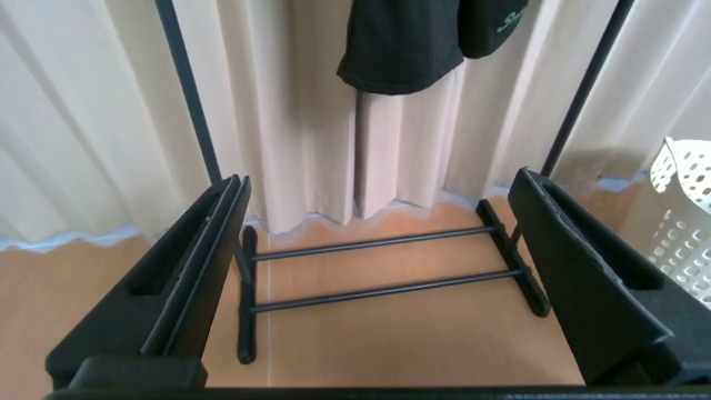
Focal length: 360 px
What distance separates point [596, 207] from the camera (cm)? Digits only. 125
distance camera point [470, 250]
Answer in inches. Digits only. 44
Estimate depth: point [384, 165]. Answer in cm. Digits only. 108
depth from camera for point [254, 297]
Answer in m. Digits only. 0.98
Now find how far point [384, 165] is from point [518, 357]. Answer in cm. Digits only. 61
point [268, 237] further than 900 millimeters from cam yes
